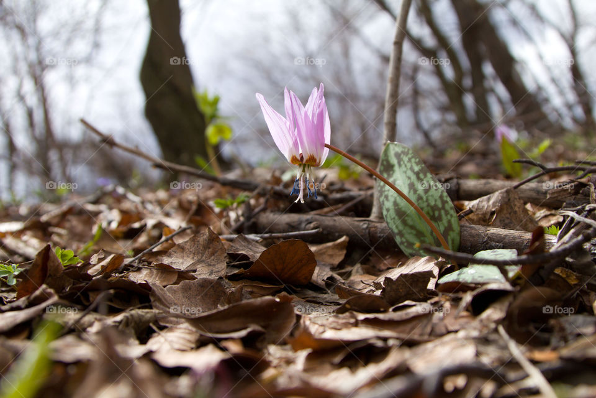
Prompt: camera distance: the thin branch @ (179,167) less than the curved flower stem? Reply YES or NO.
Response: NO.

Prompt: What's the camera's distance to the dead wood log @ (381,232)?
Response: 29.9 cm.

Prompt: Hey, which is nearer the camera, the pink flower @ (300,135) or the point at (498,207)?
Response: The pink flower @ (300,135).

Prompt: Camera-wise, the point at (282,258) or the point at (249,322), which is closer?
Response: The point at (249,322).

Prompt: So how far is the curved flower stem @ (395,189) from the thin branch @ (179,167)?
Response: 23.6 cm.

